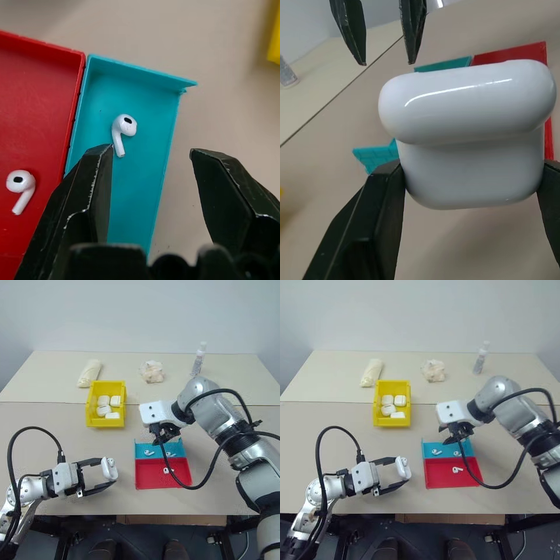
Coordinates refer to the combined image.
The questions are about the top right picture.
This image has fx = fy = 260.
**Not the length, the width: how wide is the case seen at (469, 129), in mm? Leave out the unit.**
47

**Looking at this photo, what's the depth of the case seen at (469, 129), in mm? Leave out the unit.**
72

